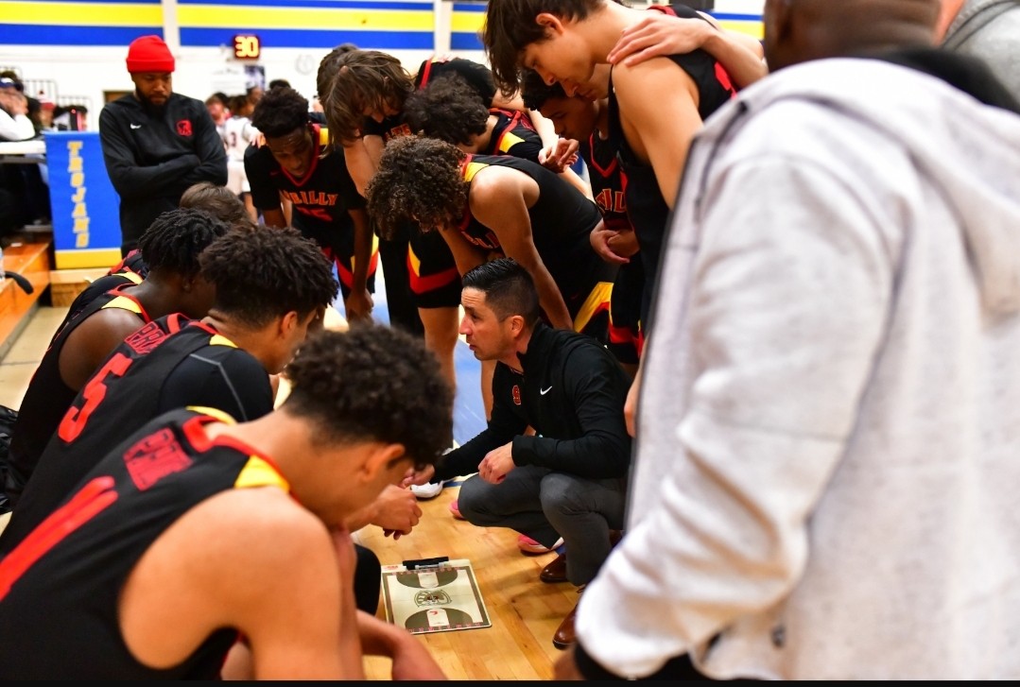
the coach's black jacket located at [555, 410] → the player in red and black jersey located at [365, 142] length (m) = 1.28
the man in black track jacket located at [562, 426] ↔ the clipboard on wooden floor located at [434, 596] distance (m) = 0.55
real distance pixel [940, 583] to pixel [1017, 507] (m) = 0.18
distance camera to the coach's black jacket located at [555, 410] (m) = 3.62
